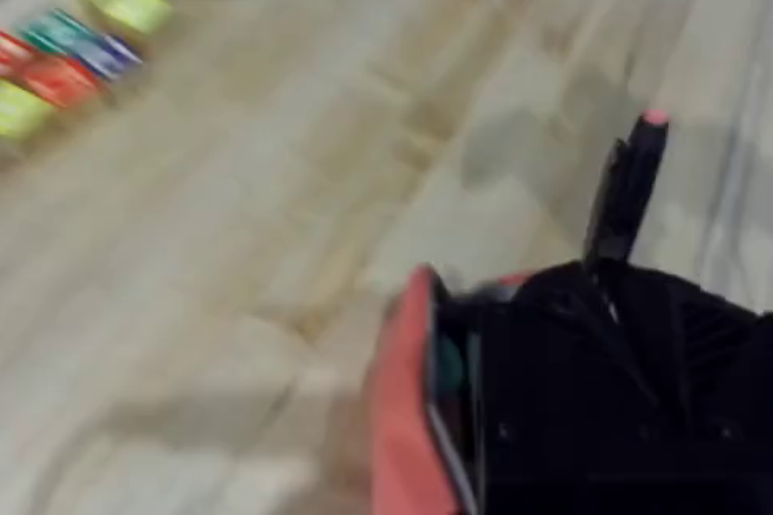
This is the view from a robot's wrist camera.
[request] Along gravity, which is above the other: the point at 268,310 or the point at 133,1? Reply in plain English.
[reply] The point at 133,1 is higher.
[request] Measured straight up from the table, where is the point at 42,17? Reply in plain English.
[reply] It's 0.029m up.
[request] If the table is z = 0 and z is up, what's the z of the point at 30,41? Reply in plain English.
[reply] Its height is 0.029m.
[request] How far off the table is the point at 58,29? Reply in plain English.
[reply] It's 0.029m up.
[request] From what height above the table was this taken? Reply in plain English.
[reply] It's 0.351m up.
